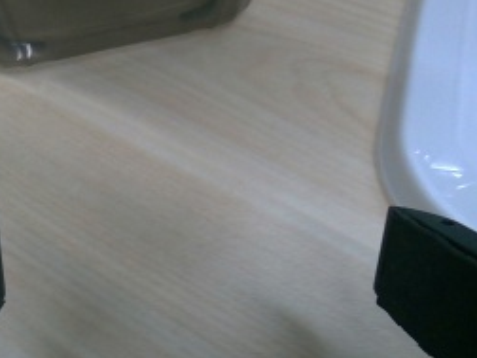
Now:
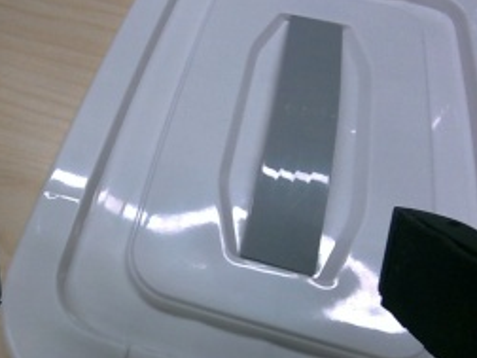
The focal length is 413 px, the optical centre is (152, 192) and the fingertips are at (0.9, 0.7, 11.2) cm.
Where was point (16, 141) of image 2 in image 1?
[342, 36]
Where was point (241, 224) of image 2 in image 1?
out of view
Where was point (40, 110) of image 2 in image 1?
[358, 14]
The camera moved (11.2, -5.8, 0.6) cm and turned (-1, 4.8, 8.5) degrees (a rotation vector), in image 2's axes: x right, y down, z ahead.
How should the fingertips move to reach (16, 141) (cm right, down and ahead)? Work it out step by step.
In image 1: (342, 36)
Lens distortion: small
Corrected for the turn = (342, 36) rotated by (1, -4.8, -8.5) degrees = (278, 10)
Parallax in x = 278 − 16 = 262 px
Pixels from centre = 278 − 152 = 126 px
Depth = (focal length × move right − pixels from centre × move ahead) ÷ parallax = (413 × 11.2 − 126 × 0.6) ÷ 262 = (4625.6 − 75.6) ÷ 262 = 4550 ÷ 262 = 17.4 cm
Right of the camera = (x − centre x) × depth ÷ focal length = (16 − 152) × 17.4 ÷ 413 = -5.7 cm
Down from the camera = (y − centre y) × depth ÷ focal length = (141 − 192) × 17.4 ÷ 413 = -2.1 cm
Offset = (right, down, depth) − fingertips = (-5.7, -2.1, 17.4) − (0.9, 0.7, 11.2) = (-6.6, -2.8, 6.2) cm
Between the fingers? no
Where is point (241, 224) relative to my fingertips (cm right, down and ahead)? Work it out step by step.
In image 1: out of view, so can't triangulate
Estimated depth ≈ 14.3 cm
Right of the camera = (x − centre x) × depth ÷ focal length = (241 − 152) × 14.3 ÷ 413 = 3.1 cm
Down from the camera = (y − centre y) × depth ÷ focal length = (224 − 192) × 14.3 ÷ 413 = 1.1 cm
Offset = (right, down, depth) − fingertips = (3.1, 1.1, 14.3) − (0.9, 0.7, 11.2) = (2.2, 0.4, 3.1) cm
Between the fingers? no
